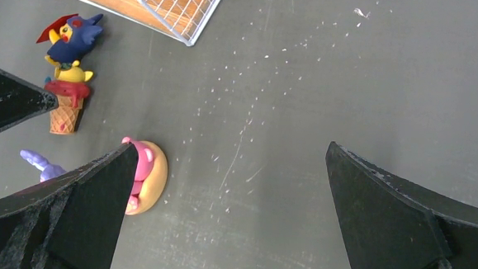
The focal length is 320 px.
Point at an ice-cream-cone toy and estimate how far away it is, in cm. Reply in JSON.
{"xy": [71, 94], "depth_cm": 31.5}
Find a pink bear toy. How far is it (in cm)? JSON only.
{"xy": [146, 158], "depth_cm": 25.9}
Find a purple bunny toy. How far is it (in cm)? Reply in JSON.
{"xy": [40, 162], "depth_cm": 24.0}
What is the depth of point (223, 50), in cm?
29.4
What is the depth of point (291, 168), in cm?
24.0
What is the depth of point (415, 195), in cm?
8.8
